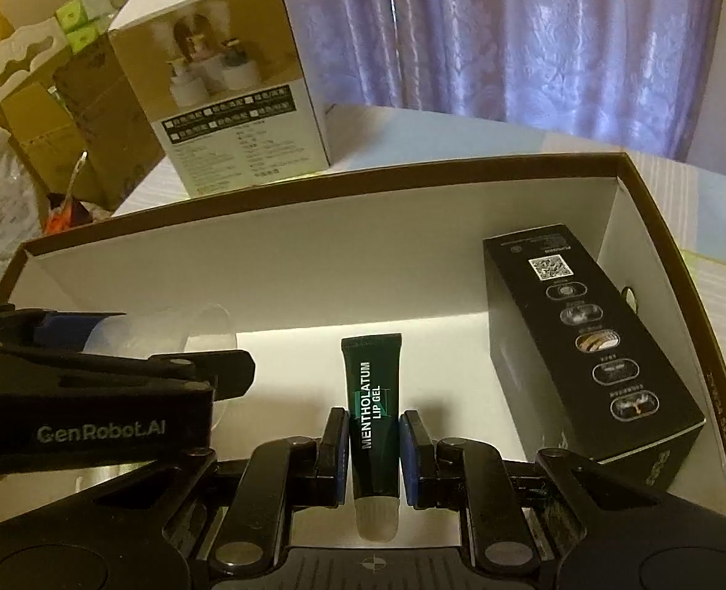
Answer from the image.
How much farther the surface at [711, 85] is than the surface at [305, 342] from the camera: 51 centimetres.
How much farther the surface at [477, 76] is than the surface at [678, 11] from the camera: 46 centimetres.
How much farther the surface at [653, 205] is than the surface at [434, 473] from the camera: 6 centimetres.
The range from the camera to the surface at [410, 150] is 39 centimetres.
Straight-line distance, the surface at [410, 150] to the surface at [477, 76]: 98 centimetres.
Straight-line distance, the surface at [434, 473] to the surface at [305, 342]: 20 centimetres.
